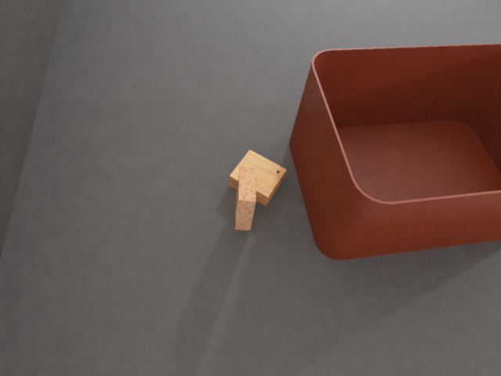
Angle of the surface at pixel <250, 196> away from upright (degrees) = 89
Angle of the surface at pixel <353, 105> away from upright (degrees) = 0
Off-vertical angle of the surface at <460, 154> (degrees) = 90
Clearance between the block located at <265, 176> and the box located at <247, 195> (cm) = 0.5
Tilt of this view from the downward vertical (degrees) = 31
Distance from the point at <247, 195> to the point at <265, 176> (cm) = 11.2
